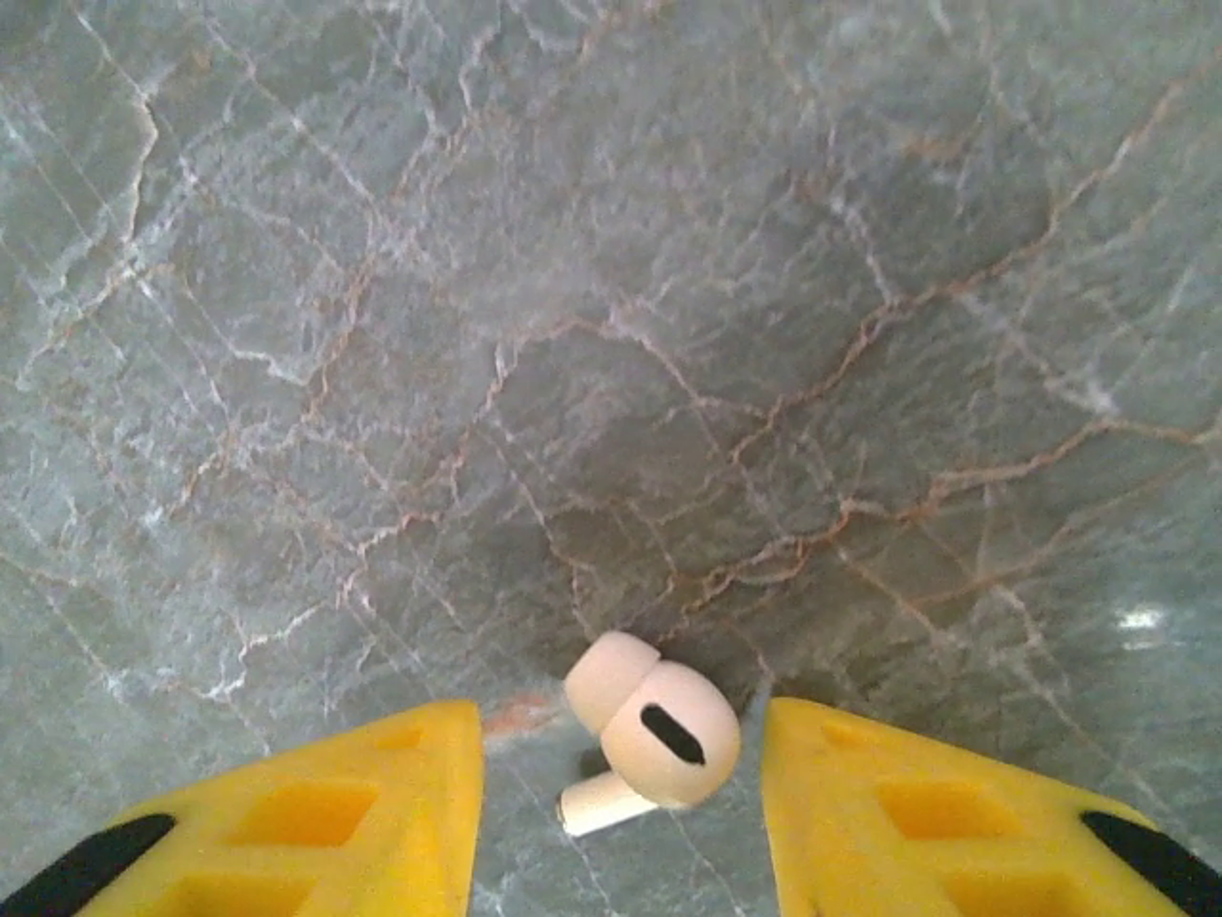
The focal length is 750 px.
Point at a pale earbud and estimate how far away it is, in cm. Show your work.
Pixel: (659, 717)
Opposite edges: (597, 734), (740, 743)
Span in the image = √((740 - 597)² + (743 - 734)²) = 143 px
Real span ≈ 1.8 cm
Depth = focal length × real span / span in the image = 750 × 1.8 / 143 = 9.4 cm
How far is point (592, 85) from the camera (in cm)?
7.9
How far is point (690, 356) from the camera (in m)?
0.084
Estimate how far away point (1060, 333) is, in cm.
7.1
